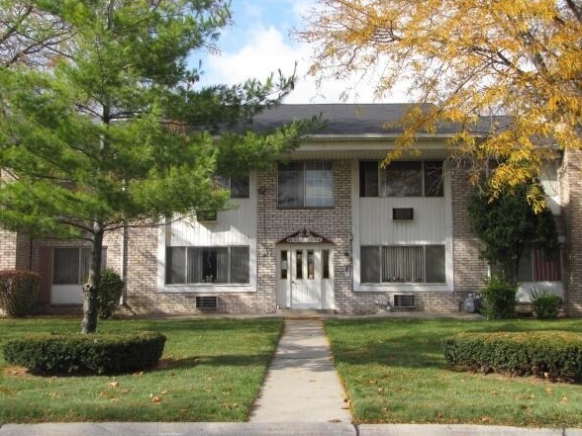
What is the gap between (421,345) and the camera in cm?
1315

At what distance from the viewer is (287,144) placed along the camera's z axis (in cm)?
1157

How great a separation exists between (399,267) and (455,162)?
3.92 m

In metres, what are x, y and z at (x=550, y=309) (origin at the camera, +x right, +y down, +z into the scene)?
(7.68, 2.72, 19.14)

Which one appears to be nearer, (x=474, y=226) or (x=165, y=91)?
(x=165, y=91)

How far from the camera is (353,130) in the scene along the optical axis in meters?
20.1

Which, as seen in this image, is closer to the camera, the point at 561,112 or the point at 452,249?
the point at 561,112

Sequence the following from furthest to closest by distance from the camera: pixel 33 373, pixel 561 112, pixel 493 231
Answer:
1. pixel 493 231
2. pixel 561 112
3. pixel 33 373

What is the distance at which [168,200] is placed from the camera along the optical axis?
9.59 metres

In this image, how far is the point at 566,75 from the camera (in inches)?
443

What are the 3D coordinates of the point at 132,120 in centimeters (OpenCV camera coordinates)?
(-270, -167, 1110)

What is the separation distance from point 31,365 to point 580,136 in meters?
10.2

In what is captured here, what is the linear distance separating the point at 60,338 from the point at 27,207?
2080mm

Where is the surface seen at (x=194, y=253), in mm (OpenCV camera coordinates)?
(-3154, 1165, 21322)

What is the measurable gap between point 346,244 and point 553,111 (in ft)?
33.6

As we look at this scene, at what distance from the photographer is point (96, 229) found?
11.6 m

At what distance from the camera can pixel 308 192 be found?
69.7 feet

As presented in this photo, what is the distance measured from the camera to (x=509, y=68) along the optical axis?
478 inches

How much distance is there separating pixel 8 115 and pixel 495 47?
860 cm

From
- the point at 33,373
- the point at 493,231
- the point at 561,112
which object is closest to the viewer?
the point at 33,373

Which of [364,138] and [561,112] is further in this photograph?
[364,138]

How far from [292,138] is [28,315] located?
498 inches

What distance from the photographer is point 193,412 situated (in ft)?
24.4
